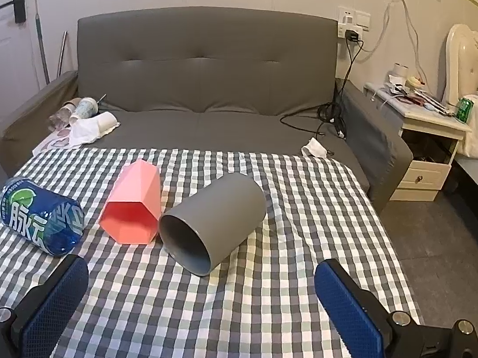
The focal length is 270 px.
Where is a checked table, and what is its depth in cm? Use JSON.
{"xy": [203, 324], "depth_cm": 21.5}
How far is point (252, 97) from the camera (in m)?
1.091
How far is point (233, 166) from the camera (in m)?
0.422
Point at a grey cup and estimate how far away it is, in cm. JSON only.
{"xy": [214, 220], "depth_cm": 24.1}
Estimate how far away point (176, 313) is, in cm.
22.8
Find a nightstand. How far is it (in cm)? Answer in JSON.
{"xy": [427, 148], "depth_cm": 105.9}
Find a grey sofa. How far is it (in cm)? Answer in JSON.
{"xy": [203, 82], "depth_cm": 108.6}
